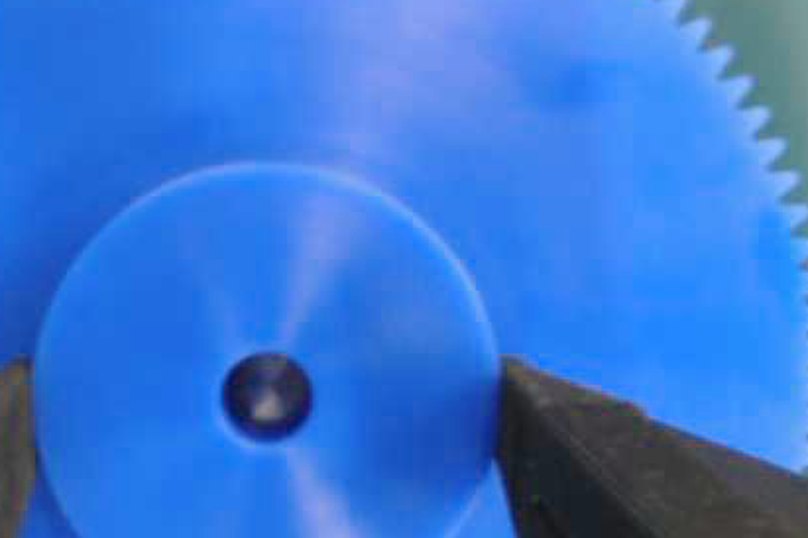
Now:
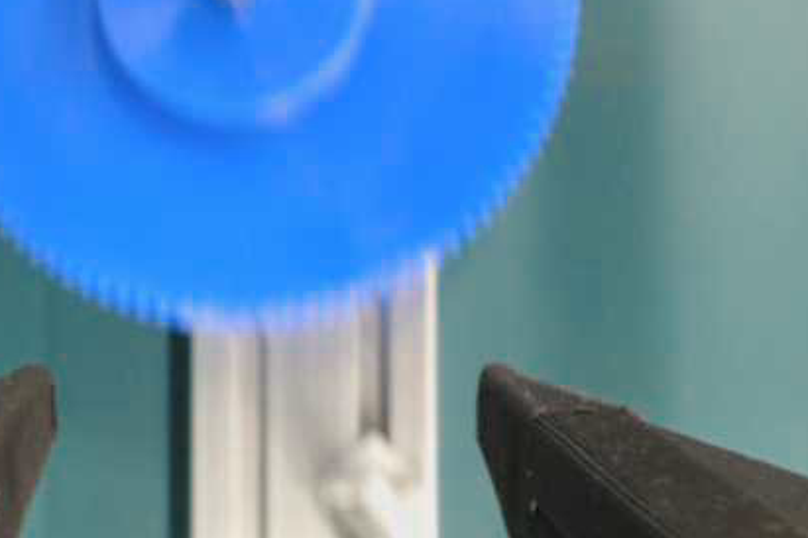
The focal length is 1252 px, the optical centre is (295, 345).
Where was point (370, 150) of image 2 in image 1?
hidden
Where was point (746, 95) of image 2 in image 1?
out of view
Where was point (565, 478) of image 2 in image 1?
on the gripper
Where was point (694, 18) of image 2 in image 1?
out of view
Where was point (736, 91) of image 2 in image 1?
out of view
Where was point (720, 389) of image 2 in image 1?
out of view
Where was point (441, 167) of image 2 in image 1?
hidden
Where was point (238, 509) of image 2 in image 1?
out of view
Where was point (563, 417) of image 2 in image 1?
on the gripper
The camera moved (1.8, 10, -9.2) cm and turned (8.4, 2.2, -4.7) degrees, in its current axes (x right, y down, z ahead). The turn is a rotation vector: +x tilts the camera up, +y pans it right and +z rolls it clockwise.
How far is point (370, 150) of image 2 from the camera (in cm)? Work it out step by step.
Match in image 1: hidden, so can't triangulate
Estimated depth ≈ 28.3 cm
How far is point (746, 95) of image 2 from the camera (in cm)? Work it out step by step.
Match in image 1: out of view, so can't triangulate
Estimated depth ≈ 32.6 cm
